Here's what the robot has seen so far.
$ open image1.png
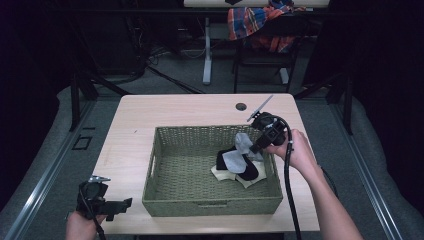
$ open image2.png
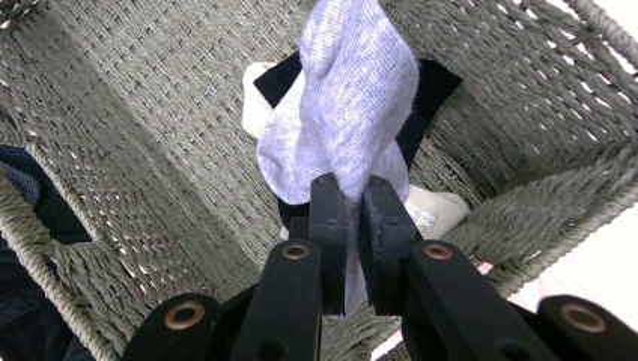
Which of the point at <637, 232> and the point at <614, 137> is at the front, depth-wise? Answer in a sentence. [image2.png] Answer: The closer one is the point at <614, 137>.
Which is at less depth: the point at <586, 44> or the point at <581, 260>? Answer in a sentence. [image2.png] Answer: The point at <586, 44> is closer to the camera.
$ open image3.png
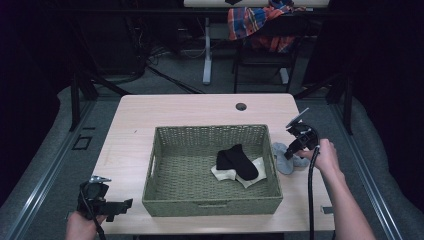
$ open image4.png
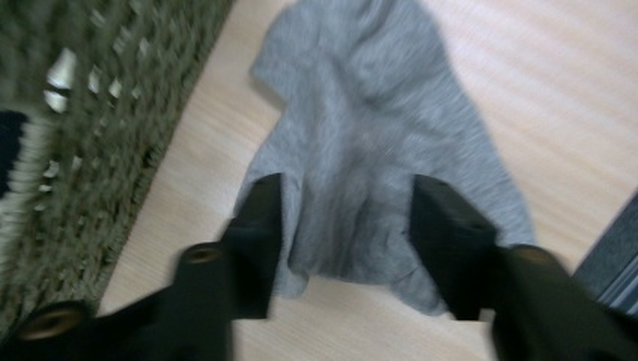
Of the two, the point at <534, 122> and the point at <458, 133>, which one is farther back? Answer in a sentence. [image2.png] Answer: The point at <458, 133> is the more distant one.
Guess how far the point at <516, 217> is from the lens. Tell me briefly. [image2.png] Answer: Roughly 17 centimetres from the viewpoint.
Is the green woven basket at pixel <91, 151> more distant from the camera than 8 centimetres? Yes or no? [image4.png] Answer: yes
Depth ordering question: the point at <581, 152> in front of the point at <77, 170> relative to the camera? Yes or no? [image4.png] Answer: no
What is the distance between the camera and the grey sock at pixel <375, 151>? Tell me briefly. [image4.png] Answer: Looks like 13 centimetres.
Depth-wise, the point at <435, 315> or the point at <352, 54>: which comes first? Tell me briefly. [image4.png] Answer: Should be the point at <352, 54>.
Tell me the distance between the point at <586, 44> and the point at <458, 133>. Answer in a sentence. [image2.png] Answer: It's about 11 centimetres.
